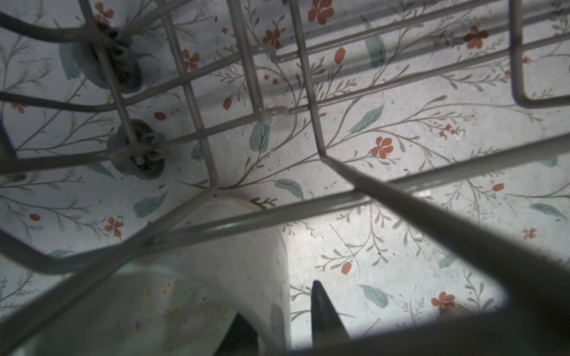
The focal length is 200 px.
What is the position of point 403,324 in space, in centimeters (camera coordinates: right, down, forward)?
(9.9, 11.5, 16.7)

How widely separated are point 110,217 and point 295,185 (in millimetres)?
147

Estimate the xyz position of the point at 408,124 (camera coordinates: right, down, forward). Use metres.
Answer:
(0.088, -0.036, 0.142)

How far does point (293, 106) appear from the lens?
0.140 m

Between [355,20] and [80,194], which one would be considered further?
[80,194]

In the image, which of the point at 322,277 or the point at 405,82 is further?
the point at 322,277

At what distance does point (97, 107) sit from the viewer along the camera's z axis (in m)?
0.142

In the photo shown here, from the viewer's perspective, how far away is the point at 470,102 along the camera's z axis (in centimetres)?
13.9

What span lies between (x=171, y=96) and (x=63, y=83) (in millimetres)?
76

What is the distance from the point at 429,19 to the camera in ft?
0.428

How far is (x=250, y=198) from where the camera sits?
15.2 centimetres

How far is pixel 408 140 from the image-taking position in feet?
0.471

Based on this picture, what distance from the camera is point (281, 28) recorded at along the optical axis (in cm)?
13.2

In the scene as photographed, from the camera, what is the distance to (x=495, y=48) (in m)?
0.133

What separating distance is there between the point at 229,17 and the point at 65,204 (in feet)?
0.590

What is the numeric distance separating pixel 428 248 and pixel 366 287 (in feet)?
0.186

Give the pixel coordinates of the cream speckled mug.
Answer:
(246, 262)
